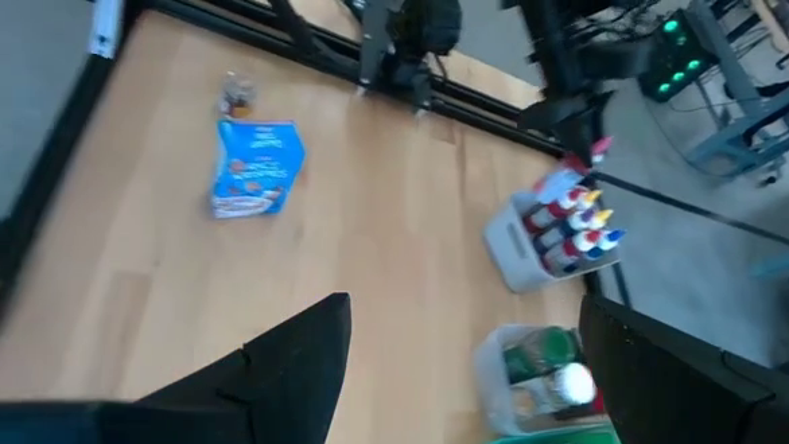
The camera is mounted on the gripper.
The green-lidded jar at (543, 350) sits 423 millimeters from the gripper's fingertips.
